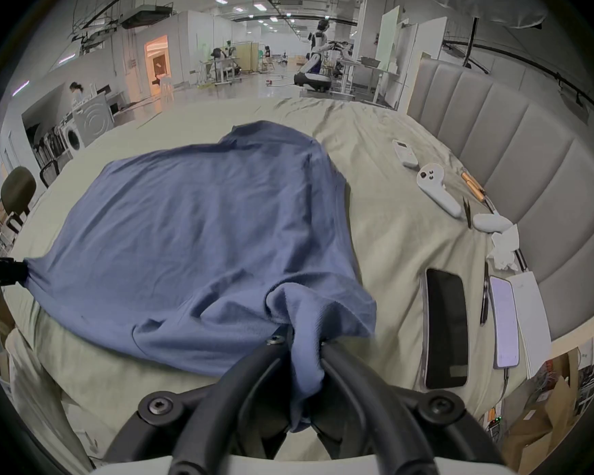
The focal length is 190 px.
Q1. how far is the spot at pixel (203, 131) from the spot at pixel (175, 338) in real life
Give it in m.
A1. About 0.553 m apart.

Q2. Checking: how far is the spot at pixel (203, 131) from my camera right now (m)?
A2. Close to 0.479 m.

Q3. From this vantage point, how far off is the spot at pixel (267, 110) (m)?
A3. Somewhere near 0.595 m.

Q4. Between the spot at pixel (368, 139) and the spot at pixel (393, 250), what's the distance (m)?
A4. Just about 0.366 m.

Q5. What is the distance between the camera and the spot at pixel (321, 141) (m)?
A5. 0.433 m, roughly.

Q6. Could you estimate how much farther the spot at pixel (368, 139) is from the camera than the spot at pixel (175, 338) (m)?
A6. It's 0.319 m deeper.

